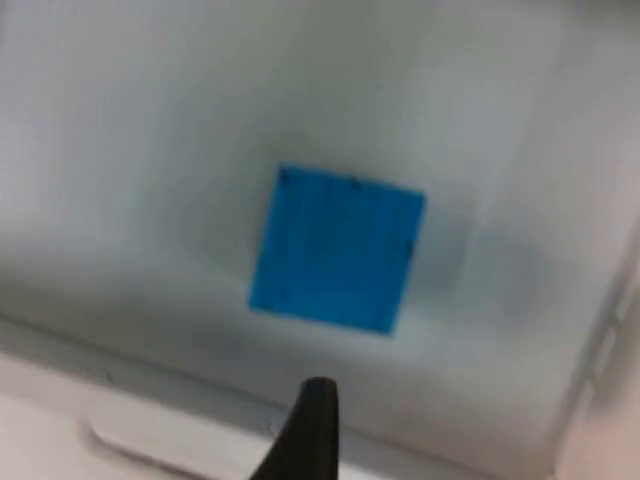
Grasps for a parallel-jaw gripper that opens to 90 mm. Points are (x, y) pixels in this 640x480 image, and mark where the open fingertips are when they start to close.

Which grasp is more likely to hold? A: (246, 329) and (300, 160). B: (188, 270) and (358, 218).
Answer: A

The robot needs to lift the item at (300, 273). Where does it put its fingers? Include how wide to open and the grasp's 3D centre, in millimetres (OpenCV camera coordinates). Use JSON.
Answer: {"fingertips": [[236, 236], [428, 277]], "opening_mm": 71, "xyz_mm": [5, 0, 221]}

